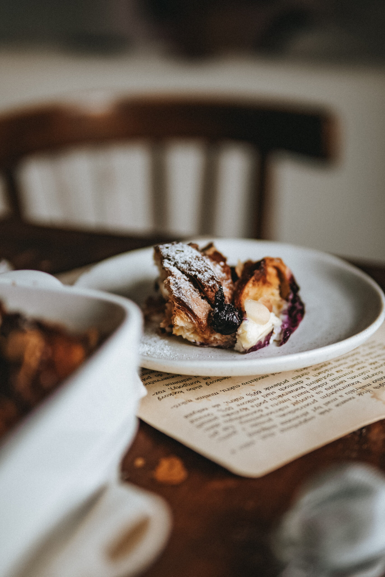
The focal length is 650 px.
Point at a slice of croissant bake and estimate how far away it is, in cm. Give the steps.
Pixel: (197, 294)
Edges: (175, 242), (219, 346)
Apparent span = sqrt((219 - 175)^2 + (346 - 242)^2) = 113 px
Real span: about 6.8 cm
Distance from the camera = focal length * real span / apparent span = 650 * 6.8 / 113 = 39.1 cm
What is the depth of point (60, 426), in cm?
23.0
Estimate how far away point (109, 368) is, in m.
0.242
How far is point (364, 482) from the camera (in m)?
0.250
